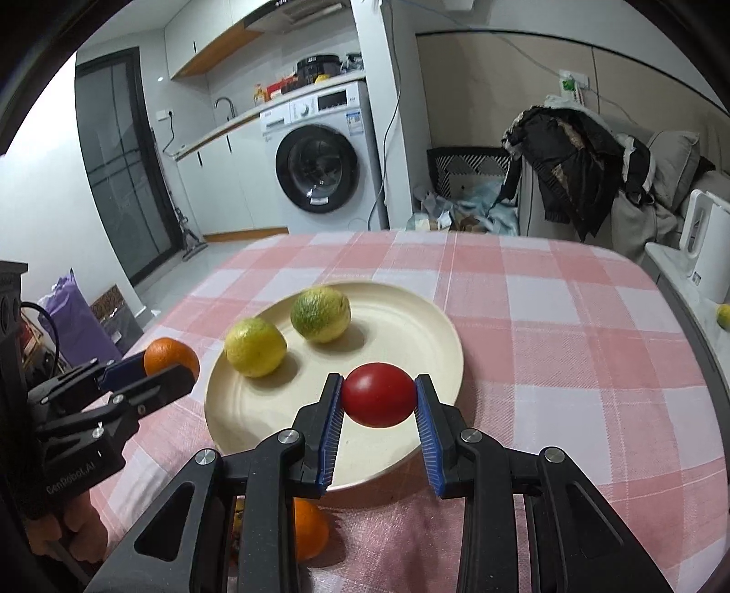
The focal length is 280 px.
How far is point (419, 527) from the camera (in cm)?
12.7
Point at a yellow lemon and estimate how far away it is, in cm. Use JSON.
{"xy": [254, 345], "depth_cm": 20.9}
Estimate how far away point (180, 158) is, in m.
2.03
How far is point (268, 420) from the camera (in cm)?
19.6
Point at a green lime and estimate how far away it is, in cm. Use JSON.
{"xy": [320, 314], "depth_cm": 23.5}
